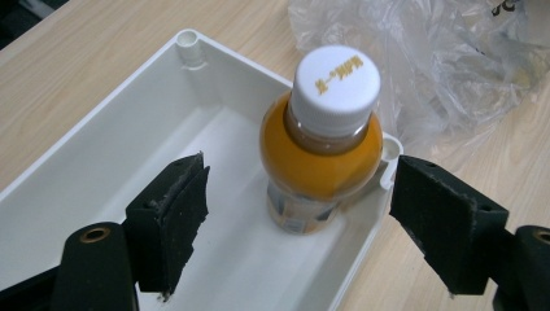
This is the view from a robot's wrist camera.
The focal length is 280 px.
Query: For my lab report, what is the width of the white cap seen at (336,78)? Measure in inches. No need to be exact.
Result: 1 inch
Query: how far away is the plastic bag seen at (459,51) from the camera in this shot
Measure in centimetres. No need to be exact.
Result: About 23 centimetres from the camera.
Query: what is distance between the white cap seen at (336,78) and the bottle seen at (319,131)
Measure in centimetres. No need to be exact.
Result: My estimate is 2 centimetres.
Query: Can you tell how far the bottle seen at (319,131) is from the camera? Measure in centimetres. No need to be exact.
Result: Its depth is about 10 centimetres.
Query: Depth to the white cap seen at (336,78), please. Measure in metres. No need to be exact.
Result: About 0.10 metres from the camera.
